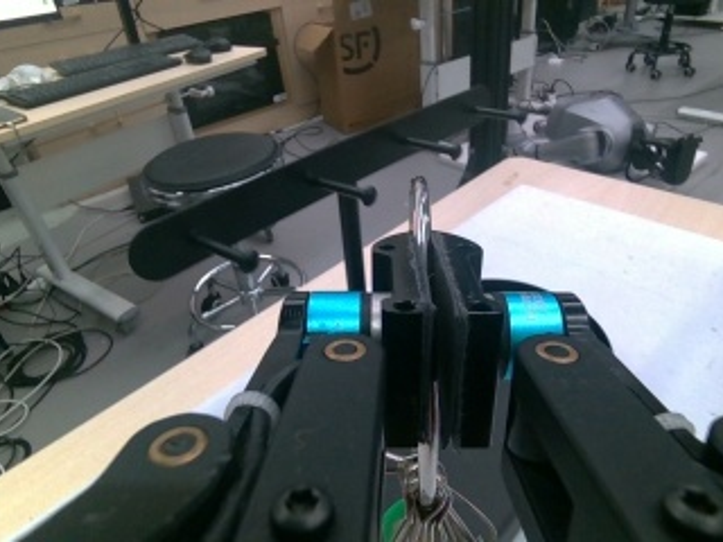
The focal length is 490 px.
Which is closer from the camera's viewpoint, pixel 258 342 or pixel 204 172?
pixel 258 342

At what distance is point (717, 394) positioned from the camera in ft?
1.072

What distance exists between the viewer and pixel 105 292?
1.555m

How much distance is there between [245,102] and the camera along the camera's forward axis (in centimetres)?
270.1

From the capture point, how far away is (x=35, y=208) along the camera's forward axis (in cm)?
151.2

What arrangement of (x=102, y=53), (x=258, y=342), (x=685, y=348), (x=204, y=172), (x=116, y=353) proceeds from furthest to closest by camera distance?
1. (x=102, y=53)
2. (x=116, y=353)
3. (x=204, y=172)
4. (x=258, y=342)
5. (x=685, y=348)

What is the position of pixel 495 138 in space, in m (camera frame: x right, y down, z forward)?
(0.380, -0.373, 1.369)

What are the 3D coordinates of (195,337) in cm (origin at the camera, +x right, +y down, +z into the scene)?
(-47.2, 19.0, 141.7)

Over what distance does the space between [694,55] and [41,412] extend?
13.221ft

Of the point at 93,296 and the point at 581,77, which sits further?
the point at 581,77

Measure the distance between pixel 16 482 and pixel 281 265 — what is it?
4.004 ft

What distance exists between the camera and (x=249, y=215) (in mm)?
221

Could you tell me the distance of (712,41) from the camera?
3.405m

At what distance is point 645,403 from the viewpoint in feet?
0.209

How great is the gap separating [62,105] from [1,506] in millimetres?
1125

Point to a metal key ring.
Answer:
(419,208)

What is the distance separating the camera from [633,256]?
0.464 meters

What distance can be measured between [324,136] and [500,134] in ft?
4.859
